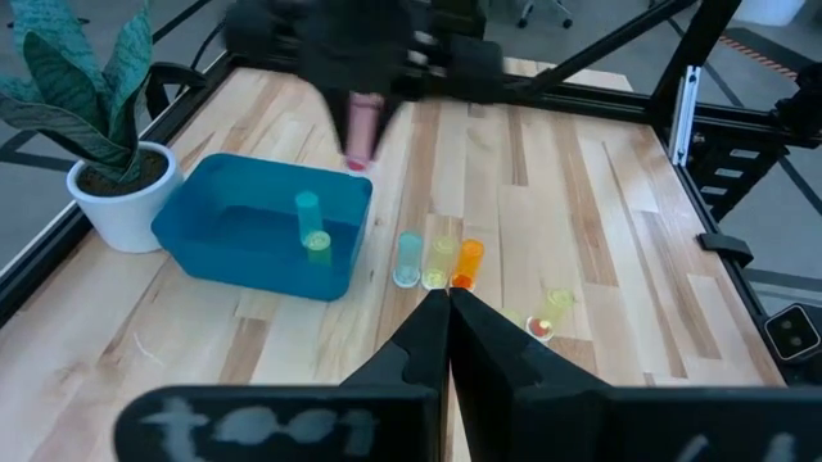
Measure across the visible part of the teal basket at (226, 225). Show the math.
Actual size ~ 13.5 cm
Opposite edges: (247, 287), (270, 162)
Apparent size = sqrt((270 - 247)**2 + (287 - 162)**2) = 127 px
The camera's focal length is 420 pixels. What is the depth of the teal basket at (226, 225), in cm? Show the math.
Depth = focal length * actual size / apparent size = 420 * 13.5 / 127 = 44.6 cm
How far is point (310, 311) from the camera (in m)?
0.40
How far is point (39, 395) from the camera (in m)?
0.32
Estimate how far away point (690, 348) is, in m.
0.41
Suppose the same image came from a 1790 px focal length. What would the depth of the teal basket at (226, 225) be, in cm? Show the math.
Depth = focal length * actual size / apparent size = 1790 * 13.5 / 127 = 190.3 cm
